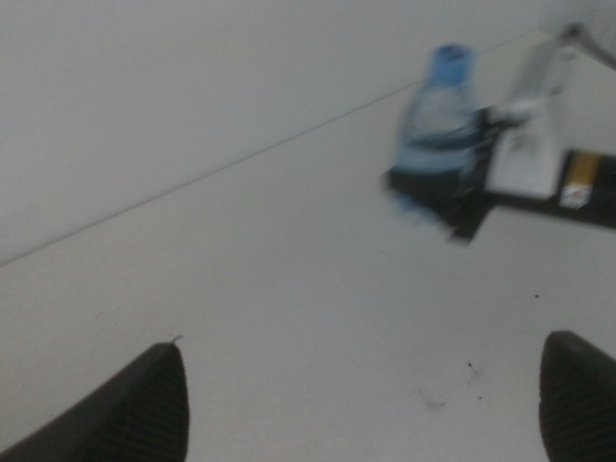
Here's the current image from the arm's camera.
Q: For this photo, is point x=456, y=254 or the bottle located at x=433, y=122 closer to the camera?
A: The bottle located at x=433, y=122.
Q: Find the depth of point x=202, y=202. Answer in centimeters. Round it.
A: Approximately 67 cm.
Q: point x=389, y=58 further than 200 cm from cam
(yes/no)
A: No.
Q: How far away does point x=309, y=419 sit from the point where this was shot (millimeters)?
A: Approximately 479 mm.
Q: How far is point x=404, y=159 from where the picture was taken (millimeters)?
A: Approximately 448 mm.
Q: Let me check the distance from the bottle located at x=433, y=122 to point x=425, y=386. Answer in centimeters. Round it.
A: Approximately 22 cm.
